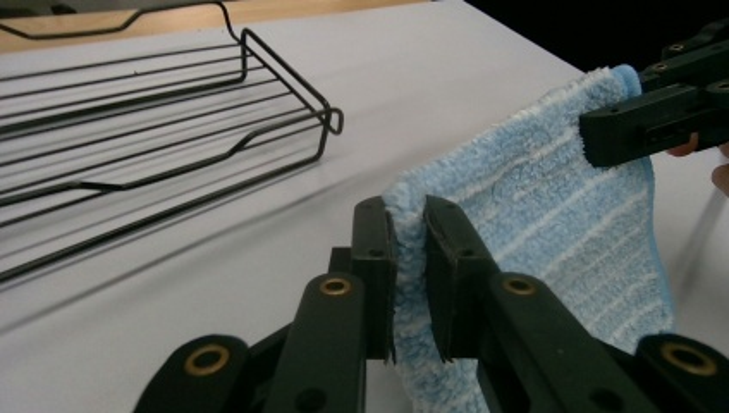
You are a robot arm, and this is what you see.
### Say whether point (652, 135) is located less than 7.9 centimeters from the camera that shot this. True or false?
false

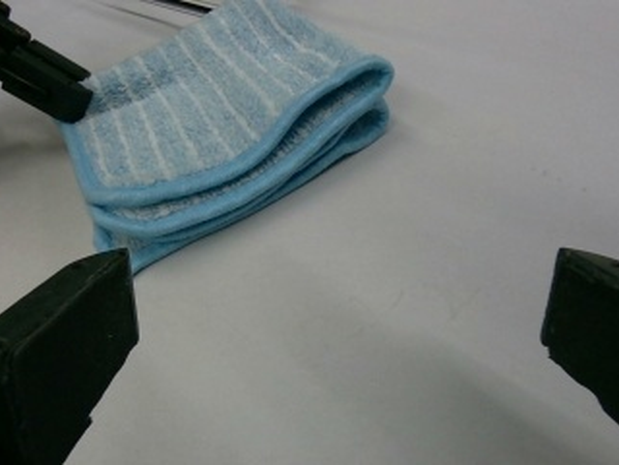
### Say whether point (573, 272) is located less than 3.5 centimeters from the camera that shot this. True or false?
false

